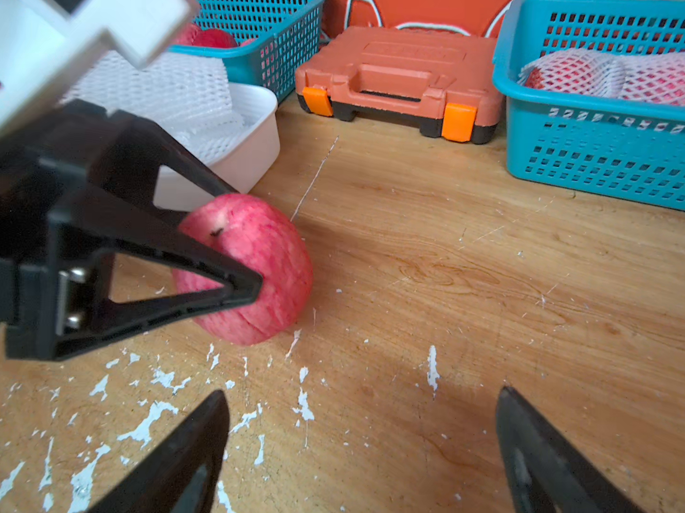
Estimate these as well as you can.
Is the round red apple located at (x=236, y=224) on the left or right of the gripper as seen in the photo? Left.
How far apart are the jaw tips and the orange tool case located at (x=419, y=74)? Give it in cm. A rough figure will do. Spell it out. Thirty-nine centimetres.
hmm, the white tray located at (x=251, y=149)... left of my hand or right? Left.
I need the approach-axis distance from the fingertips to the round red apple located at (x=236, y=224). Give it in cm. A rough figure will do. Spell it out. Nine centimetres.
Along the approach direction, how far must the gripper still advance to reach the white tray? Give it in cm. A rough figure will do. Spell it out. Twenty-six centimetres.
